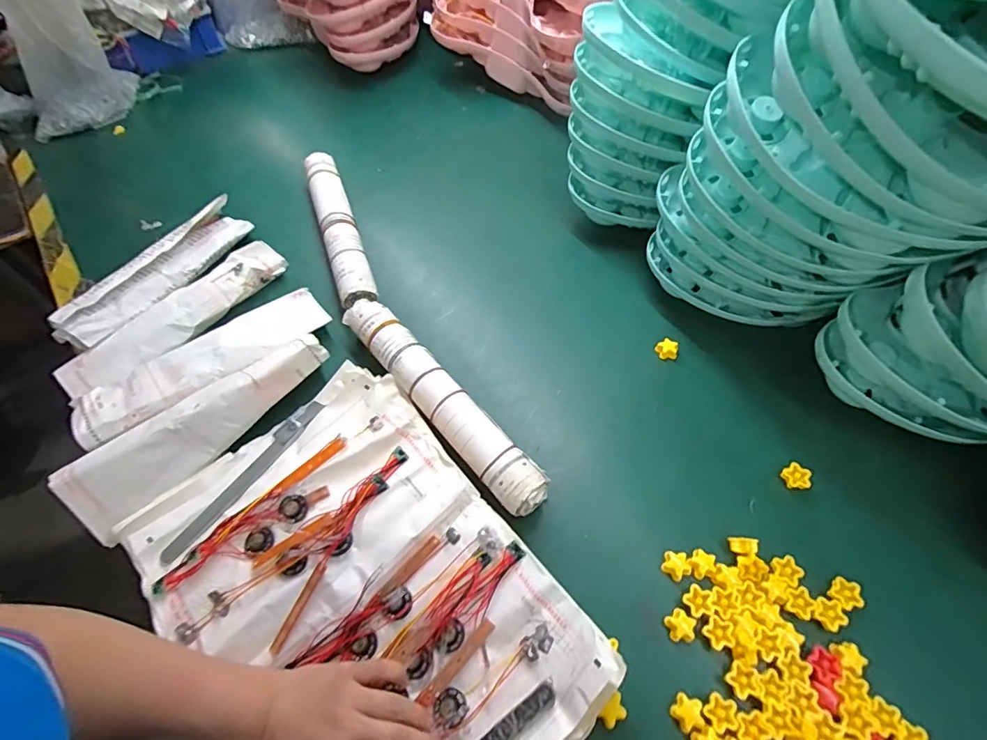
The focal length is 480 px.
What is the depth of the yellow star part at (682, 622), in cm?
43.8
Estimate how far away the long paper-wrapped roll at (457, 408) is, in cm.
54.7
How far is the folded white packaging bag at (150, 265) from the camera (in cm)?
64.1
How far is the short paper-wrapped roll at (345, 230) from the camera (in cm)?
69.5
